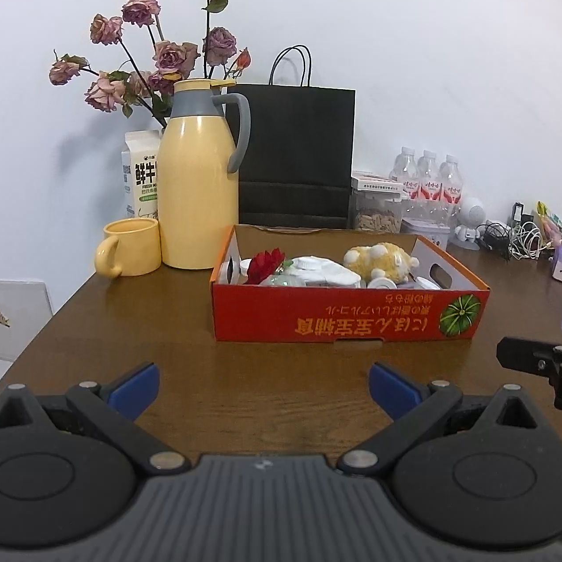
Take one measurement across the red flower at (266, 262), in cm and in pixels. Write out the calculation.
True span ≈ 5.1 cm
Opposite edges: (248, 278), (280, 251)
Apparent span = √((280 − 248)² + (278 − 251)²) = 42 px
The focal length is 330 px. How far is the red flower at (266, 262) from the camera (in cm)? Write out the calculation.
Depth = focal length × true span ÷ apparent span = 330 × 5.1 ÷ 42 = 40.1 cm
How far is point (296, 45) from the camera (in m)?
0.589
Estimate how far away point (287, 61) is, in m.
0.623
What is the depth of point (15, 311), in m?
0.858
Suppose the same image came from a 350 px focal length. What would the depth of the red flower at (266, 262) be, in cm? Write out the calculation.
Depth = focal length × true span ÷ apparent span = 350 × 5.1 ÷ 42 = 42.5 cm
